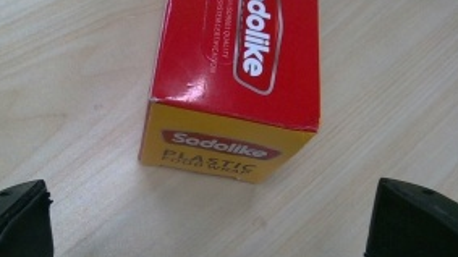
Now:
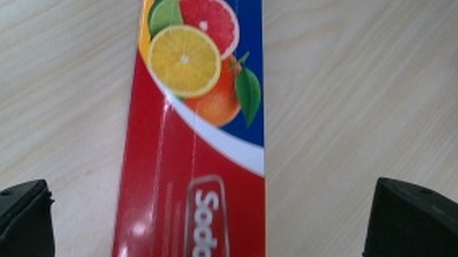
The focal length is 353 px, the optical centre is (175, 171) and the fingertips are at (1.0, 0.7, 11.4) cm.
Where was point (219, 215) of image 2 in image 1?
out of view
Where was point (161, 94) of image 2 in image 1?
out of view
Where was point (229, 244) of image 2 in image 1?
[282, 20]
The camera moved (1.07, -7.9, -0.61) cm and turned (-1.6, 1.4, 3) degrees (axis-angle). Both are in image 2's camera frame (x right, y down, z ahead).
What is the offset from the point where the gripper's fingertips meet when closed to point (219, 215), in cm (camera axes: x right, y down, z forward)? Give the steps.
In image 1: out of view, so can't triangulate
Depth ~ 12.2 cm
Right of the camera = (x - centre x) * depth / focal length = (219 - 175) * 12.2 / 353 = 1.5 cm
Down from the camera = (y - centre y) * depth / focal length = (215 - 171) * 12.2 / 353 = 1.5 cm
Offset = (right, down, depth) - fingertips = (1.5, 1.5, 12.2) - (1.0, 0.7, 11.4) = (0.5, 0.8, 0.8) cm
Between the fingers? maybe
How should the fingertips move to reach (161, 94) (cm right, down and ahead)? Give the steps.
In image 1: out of view, so can't triangulate
Depth ~ 13.2 cm
Right of the camera = (x - centre x) * depth / focal length = (161 - 175) * 13.2 / 353 = -0.5 cm
Down from the camera = (y - centre y) * depth / focal length = (94 - 171) * 13.2 / 353 = -2.9 cm
Offset = (right, down, depth) - fingertips = (-0.5, -2.9, 13.2) - (1.0, 0.7, 11.4) = (-1.5, -3.6, 1.8) cm
Between the fingers? no
